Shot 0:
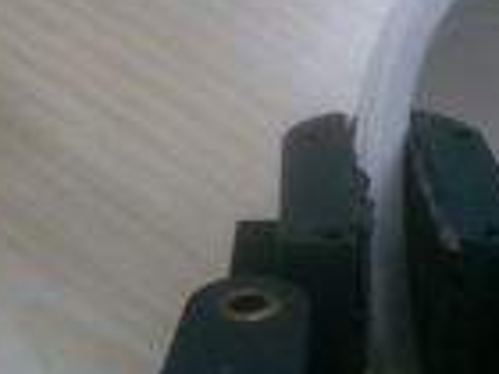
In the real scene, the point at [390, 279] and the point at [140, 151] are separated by 14cm, point to point.
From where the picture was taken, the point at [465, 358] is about 8cm away.
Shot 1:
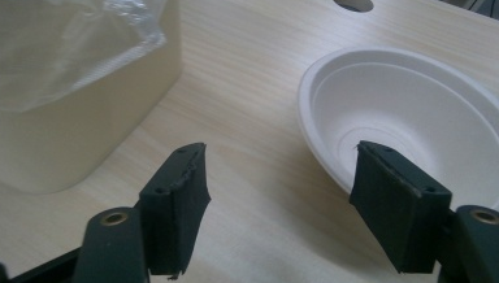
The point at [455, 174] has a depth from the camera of 18cm.
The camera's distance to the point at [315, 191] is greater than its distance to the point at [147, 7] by 6cm.
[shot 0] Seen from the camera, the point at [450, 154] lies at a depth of 9cm.
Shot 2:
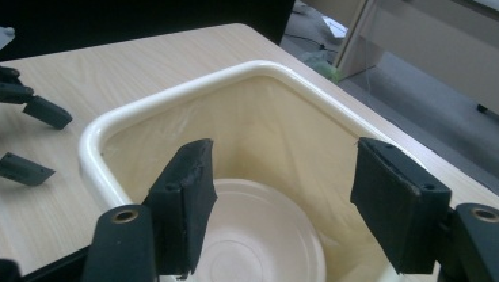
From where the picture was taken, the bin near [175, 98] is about 18cm away.
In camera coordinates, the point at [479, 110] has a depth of 176cm.
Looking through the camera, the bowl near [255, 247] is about 26cm away.
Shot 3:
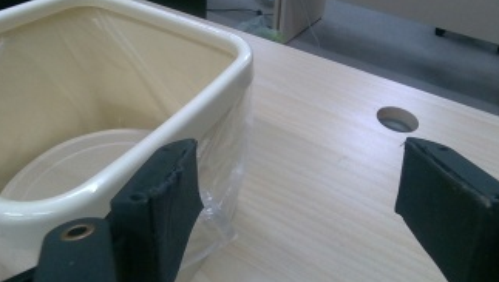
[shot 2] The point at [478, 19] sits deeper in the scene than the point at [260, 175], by 84cm.
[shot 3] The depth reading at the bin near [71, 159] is 27cm.
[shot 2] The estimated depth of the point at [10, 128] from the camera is 32cm.
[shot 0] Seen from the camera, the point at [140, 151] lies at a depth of 22cm.
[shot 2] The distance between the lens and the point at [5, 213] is 26cm.
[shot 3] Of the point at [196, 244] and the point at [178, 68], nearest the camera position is the point at [196, 244].
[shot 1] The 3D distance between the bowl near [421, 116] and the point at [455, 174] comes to 5cm.
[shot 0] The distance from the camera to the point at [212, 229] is 21cm.
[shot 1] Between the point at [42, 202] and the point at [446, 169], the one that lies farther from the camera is the point at [446, 169].
